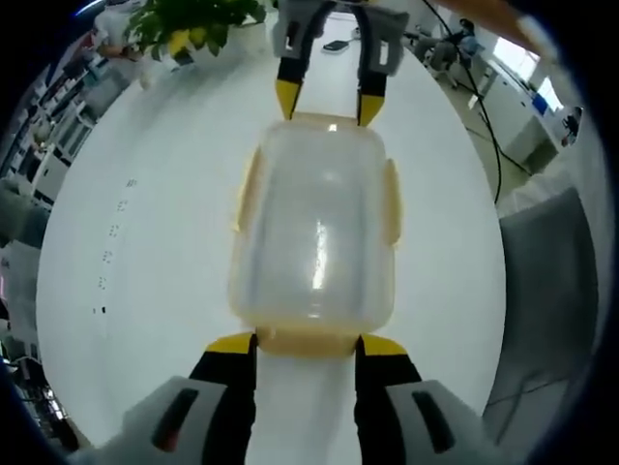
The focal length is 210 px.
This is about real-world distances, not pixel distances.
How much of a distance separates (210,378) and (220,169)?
24.0 cm

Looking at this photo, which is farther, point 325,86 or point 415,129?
point 325,86

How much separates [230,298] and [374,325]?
0.141m

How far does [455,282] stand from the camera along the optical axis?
18.9 cm

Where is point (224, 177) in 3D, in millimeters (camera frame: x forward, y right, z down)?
(232, -101, -78)

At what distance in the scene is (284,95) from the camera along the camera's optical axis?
0.142 metres

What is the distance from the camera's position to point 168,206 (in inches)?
8.76

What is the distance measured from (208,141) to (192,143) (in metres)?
0.030

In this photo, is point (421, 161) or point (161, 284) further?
point (421, 161)

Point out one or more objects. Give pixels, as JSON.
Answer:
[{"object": "potted green plant", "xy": [193, 24]}, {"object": "grey chair", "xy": [551, 281]}, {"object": "clear plastic food container", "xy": [314, 232]}, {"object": "white table", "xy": [126, 242]}]

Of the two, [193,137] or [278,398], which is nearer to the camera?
[278,398]

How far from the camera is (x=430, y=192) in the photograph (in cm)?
22.3

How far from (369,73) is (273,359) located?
0.864 feet

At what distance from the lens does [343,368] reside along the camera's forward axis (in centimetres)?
16.7

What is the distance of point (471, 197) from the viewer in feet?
0.727

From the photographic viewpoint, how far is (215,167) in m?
0.238

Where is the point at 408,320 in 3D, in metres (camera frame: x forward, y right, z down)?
(0.179, 0.106, 0.082)

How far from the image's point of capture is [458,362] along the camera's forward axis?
0.518ft
